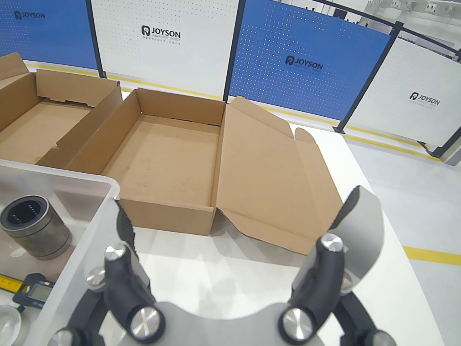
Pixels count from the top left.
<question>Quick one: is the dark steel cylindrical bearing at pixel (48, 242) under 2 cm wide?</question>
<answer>no</answer>
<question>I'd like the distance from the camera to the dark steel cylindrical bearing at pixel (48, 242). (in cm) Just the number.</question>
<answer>22.8</answer>
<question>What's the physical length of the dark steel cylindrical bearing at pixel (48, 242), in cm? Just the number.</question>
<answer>8.3</answer>
